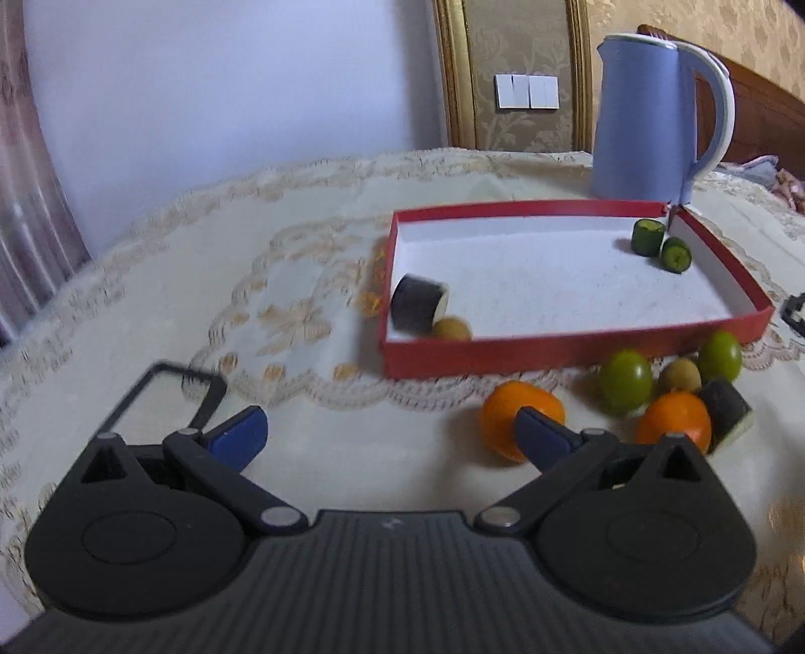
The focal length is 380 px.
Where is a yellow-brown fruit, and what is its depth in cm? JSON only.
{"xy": [452, 328], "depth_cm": 22.7}
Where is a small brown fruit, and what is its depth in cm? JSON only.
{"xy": [679, 375], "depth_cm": 16.9}
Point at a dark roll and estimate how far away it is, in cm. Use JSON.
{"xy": [418, 302], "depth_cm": 24.3}
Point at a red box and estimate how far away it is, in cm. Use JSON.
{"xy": [574, 352], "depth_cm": 20.5}
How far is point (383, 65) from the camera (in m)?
0.799
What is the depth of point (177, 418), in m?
0.222
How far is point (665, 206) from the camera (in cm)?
31.9
